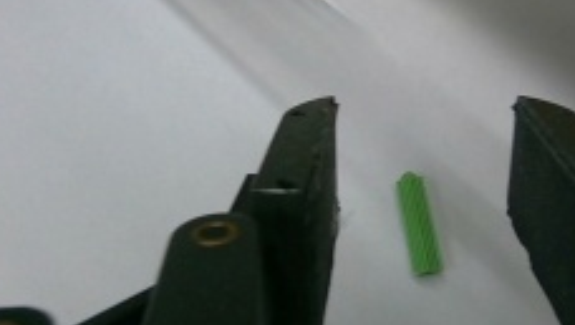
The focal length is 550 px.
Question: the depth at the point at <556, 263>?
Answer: 7.9 centimeters

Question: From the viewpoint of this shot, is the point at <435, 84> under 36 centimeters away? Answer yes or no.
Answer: Yes

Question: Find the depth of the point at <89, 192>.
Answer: 16.2 centimeters

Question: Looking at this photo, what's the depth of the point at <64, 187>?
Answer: 16.4 centimeters

